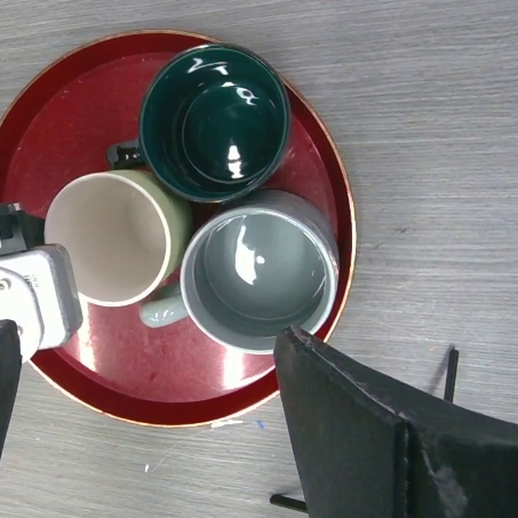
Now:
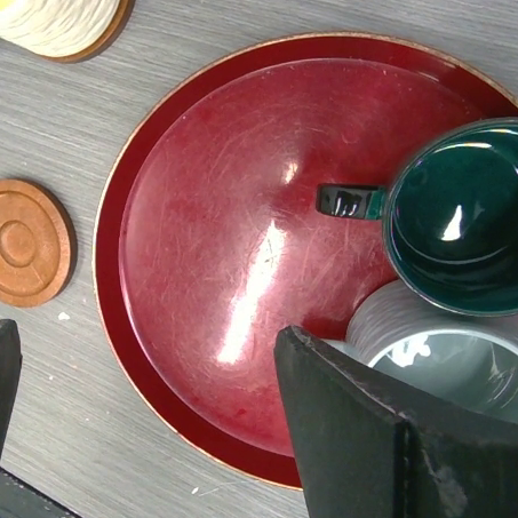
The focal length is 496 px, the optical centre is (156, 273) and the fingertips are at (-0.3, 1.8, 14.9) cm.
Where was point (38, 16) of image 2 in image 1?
out of view
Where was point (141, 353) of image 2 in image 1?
[57, 357]
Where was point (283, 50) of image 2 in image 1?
[64, 70]
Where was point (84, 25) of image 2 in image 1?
out of view
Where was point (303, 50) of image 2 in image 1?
[79, 65]
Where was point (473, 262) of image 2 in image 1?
[258, 173]
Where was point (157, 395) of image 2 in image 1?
[83, 389]
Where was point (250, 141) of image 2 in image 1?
[72, 147]
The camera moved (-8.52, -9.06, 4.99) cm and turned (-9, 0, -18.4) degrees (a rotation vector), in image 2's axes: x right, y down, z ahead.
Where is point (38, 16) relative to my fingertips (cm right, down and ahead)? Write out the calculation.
Same point in image 1: out of view, so can't triangulate
Depth by eye ≈ 28.6 cm
Right of the camera ≈ -6.9 cm
Down from the camera ≈ -15.0 cm
From the fingertips = (right, down, depth) − fingertips = (-6.9, -15.0, 28.6) − (-0.3, 1.8, 14.9) = (-6.6, -16.8, 13.7) cm
Between the fingers? no
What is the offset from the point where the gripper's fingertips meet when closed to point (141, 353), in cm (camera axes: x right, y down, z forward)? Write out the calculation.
Same point in image 1: (57, 357)
Lens distortion: small
With the camera's turn undone = (57, 357) rotated by (9, 0, 18.4) degrees = (49, 245)
Disparity in y = 245 − 353 = -108 px
Pixels from centre = 245 − 273 = -28 px
Depth = (focal length × move down − pixels from centre × move ahead) / disparity = (496 × (-9.06) − (-28) × 4.99) / (-108) = (-4493.76 − (-139.72)) / (-108) = -4354.04 / (-108) = 40.3 cm
Right of the camera = (x − centre x) × depth / focal length = (141 − 156) × 40.3 / 496 = -1.2 cm
Down from the camera = (y − centre y) × depth / focal length = (353 − 273) × 40.3 / 496 = 6.5 cm
From the fingertips = (right, down, depth) − fingertips = (-1.2, 6.5, 40.3) − (-0.3, 1.8, 14.9) = (-0.9, 4.7, 25.4) cm
Between the fingers? no
